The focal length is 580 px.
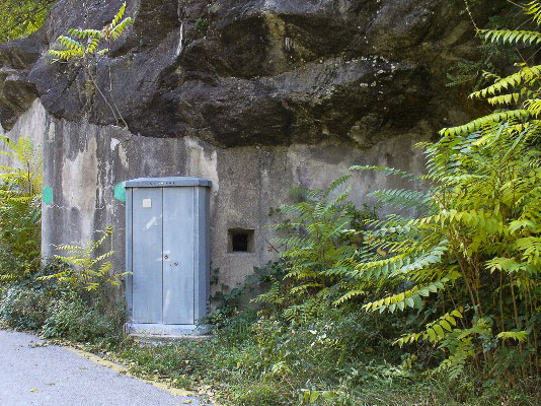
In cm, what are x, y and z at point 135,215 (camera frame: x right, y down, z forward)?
(-197, 18, 833)

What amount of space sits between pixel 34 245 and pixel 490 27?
8.55 meters

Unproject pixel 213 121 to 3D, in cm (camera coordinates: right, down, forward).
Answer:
(-82, -117, 828)

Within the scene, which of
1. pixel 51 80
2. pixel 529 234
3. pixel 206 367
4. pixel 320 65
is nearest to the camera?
pixel 529 234

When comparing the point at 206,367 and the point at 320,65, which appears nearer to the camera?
the point at 206,367

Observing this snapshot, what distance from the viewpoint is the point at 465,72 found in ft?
22.9

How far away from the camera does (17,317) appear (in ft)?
27.7

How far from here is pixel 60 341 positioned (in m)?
7.58

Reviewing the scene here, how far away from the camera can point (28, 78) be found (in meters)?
11.1

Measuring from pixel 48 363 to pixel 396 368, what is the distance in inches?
153

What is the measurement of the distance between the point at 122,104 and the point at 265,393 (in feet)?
17.4

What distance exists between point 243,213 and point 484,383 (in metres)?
4.31

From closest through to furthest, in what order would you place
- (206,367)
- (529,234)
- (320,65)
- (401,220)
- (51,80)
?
(529,234), (401,220), (206,367), (320,65), (51,80)

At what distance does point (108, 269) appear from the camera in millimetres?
8645

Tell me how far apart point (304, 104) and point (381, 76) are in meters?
1.07

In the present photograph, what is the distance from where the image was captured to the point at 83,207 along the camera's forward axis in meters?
9.41

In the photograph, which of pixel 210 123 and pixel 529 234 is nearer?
pixel 529 234

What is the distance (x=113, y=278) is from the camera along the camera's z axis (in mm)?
8533

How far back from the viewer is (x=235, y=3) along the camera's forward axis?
25.8 ft

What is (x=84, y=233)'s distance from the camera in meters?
9.39

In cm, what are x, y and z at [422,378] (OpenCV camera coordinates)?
(137, 158, 528)

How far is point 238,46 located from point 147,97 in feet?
5.38
